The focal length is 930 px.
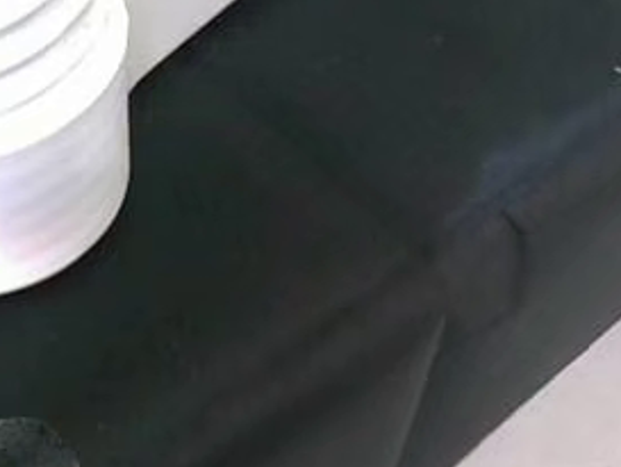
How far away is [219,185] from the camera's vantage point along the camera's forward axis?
0.272 m

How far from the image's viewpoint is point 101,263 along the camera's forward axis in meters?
0.251

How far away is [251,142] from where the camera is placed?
0.281 meters

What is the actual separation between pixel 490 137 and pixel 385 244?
0.170 ft

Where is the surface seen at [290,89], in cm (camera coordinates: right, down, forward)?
(-0.6, -4.3, 29.2)

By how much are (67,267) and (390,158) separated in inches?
3.95

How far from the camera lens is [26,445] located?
0.300 feet

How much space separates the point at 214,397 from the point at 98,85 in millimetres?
85

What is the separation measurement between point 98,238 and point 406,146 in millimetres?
96

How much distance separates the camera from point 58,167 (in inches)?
8.15

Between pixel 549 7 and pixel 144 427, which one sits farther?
pixel 549 7

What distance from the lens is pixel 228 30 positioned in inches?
11.91

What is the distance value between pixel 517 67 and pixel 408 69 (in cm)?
3.7

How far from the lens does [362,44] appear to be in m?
0.306

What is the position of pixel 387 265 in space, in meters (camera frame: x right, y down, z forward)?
(0.022, 0.010, 0.267)

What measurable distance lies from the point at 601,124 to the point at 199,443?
6.52 inches

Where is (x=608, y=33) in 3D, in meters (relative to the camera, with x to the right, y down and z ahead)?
(0.101, -0.067, 0.323)

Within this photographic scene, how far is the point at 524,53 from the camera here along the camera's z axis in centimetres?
31.2

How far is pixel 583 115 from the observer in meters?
0.302
